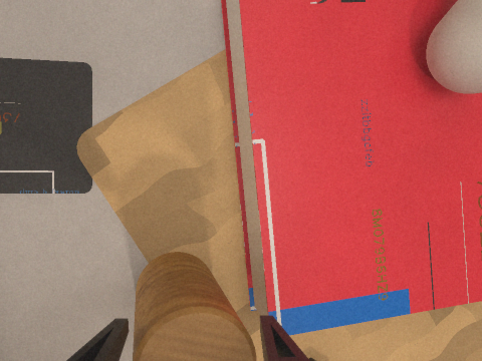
Question: Gripper-to-bulb at <475, 46> alignment offset, please.
Answer: Right by 0.092 m / up by 0.080 m

Question: How far forward, along the gripper's axis, is the bulb at <475, 46> from the tips of the jaws?
Answer: Approx. 0.036 m

Question: Does the book at <385, 162> lie on the left-hand or right-hand side of the gripper?
Answer: Right

Question: Left or right: which way must the jaws travel to line up with the point at <379, 63>?
Answer: Right

Question: How far sideways must you move the gripper to be aligned with the point at <457, 223>?
Answer: Right by 0.103 m

Question: Approach-axis distance from fingertips to the book at <385, 162>, please.
Answer: Approx. 0.056 m

Question: How far is the cylinder at <186, 315> from my fingertips?
Answer: Approx. 0.010 m

